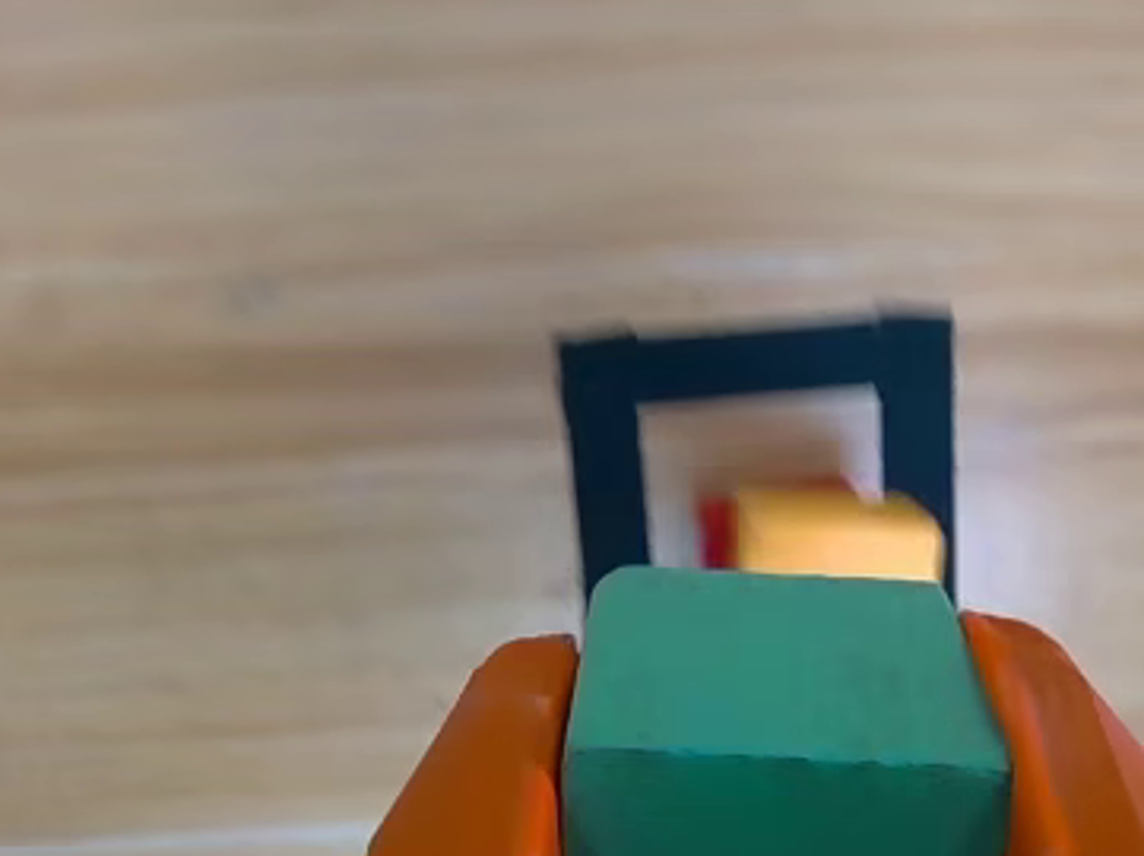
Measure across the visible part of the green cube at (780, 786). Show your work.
Actual size: about 4.0 cm
Endpoints: (566, 777), (1006, 797)
Size in pixels = sqrt((1006 - 566)^2 + (797 - 777)^2) = 440 px
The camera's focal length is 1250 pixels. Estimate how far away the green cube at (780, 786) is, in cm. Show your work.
Depth = focal length * actual size / size in pixels = 1250 * 4.0 / 440 = 11.4 cm
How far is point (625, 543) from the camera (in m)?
0.34
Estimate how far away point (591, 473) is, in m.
0.34
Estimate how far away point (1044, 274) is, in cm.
32.7
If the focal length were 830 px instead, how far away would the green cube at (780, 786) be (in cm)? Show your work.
Depth = focal length * actual size / size in pixels = 830 * 4.0 / 440 = 7.5 cm
